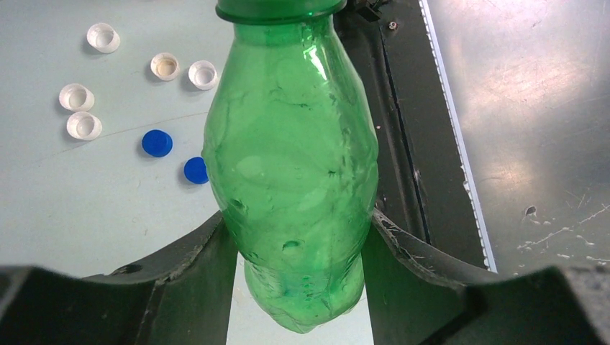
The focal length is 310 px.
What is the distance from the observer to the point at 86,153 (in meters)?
0.349

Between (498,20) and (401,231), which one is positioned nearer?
(401,231)

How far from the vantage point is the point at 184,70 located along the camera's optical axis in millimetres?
367

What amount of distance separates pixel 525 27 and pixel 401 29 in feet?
0.532

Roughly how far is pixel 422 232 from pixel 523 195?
0.422 ft

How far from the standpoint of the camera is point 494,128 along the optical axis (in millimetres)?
368

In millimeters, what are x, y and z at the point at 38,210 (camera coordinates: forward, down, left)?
(339, 41, 298)

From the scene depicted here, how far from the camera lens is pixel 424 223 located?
13.78 inches

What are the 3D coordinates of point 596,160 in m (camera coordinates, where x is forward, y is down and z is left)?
(0.367, -0.015, -0.347)

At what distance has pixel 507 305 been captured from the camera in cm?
4.7

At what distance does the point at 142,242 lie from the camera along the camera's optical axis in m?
0.339

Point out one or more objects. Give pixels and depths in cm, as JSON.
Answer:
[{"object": "blue cap", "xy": [157, 142], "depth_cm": 34.5}, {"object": "green bottle", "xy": [288, 165], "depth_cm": 8.5}]

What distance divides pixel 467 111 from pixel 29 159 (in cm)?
51.1

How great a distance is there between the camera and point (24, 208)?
1.111ft

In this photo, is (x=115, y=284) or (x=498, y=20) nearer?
(x=115, y=284)

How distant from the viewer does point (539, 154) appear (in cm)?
36.6

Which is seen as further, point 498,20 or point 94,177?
point 498,20

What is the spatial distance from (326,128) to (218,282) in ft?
0.202
